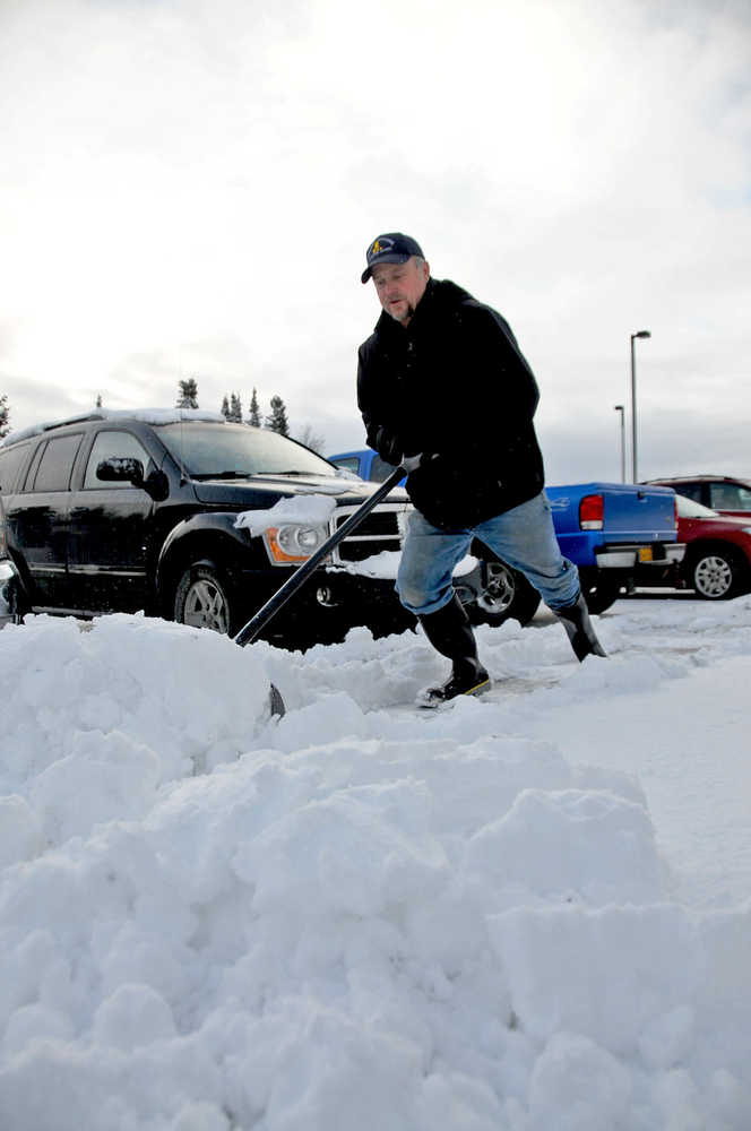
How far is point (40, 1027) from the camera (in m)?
1.163
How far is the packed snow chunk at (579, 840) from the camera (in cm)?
147.9
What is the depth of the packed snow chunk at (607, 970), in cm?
125.4
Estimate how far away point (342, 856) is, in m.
1.378
